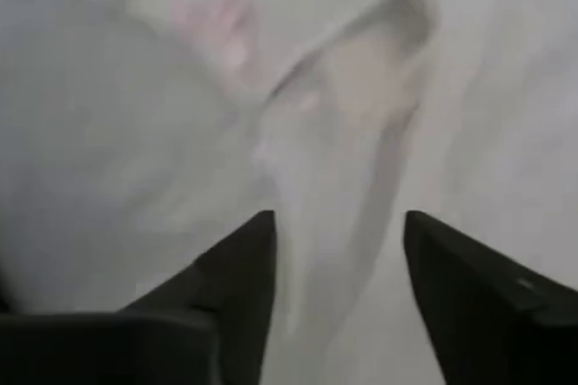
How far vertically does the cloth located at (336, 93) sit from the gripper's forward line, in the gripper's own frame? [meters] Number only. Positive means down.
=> -0.018
